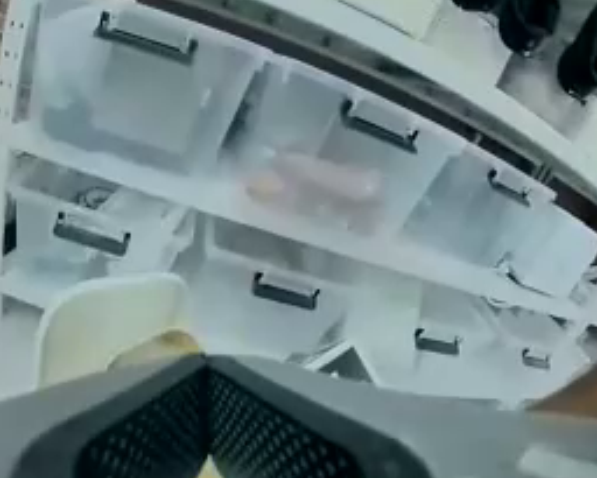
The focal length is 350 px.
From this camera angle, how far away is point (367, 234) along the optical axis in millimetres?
819

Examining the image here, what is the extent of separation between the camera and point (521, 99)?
0.80m

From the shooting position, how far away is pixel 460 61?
2.310 feet

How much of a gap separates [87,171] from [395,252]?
709 mm

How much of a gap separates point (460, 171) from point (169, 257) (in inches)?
27.55

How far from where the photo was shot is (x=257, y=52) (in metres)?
0.53

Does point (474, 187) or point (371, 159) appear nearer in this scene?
point (371, 159)

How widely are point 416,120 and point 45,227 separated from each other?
787 millimetres

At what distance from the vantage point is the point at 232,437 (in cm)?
10.4

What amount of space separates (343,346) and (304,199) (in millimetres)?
517

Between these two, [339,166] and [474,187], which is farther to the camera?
[474,187]

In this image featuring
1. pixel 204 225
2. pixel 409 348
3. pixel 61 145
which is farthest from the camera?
pixel 409 348

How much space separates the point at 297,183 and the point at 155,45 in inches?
15.36

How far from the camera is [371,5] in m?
0.56

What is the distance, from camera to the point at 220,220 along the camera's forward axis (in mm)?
847

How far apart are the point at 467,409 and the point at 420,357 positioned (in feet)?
3.33

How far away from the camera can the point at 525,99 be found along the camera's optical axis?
31.58 inches

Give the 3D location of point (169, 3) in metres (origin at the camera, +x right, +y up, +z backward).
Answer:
(-0.381, 0.752, -0.911)

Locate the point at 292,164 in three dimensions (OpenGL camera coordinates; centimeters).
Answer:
(-0.9, 14.6, -69.2)

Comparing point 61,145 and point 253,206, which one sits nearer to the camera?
point 61,145

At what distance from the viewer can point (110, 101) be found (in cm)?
51.9

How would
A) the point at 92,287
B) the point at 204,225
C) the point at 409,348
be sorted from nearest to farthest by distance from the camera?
1. the point at 92,287
2. the point at 204,225
3. the point at 409,348

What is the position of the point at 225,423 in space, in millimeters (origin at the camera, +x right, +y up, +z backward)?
(-20, -58, -106)
